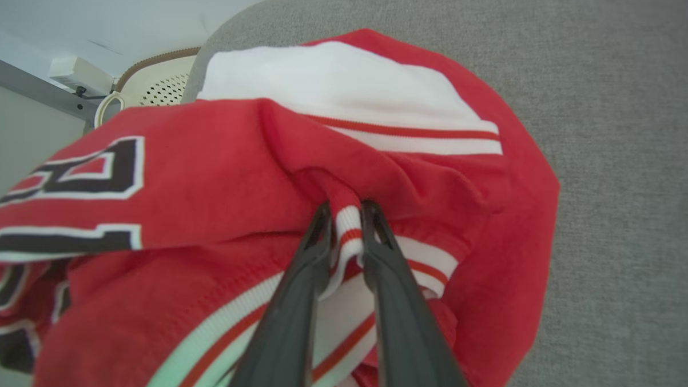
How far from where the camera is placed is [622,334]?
10.8cm

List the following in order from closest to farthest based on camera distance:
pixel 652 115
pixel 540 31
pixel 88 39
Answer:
pixel 652 115, pixel 540 31, pixel 88 39

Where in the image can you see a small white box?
[74,72]

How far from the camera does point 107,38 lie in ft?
1.290

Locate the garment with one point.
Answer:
[205, 184]

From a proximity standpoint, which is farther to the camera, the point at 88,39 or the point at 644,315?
the point at 88,39

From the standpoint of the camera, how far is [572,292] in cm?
11.5

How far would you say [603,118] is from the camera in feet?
0.432

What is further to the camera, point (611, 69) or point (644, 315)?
point (611, 69)

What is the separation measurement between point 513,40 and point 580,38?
36 millimetres

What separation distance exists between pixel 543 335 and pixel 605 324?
0.025 metres

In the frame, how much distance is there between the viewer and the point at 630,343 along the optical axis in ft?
0.348

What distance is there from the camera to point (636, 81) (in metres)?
0.135

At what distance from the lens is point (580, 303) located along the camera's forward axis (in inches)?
4.47

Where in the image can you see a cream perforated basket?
[160,84]

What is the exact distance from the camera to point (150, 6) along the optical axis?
33.0cm

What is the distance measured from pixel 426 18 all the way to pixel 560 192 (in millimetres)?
130

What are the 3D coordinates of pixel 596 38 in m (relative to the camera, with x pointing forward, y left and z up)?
(0.148, -0.141, 0.087)

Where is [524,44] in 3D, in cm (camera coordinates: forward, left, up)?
(15.5, -10.4, 8.6)

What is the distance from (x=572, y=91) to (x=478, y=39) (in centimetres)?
5.9
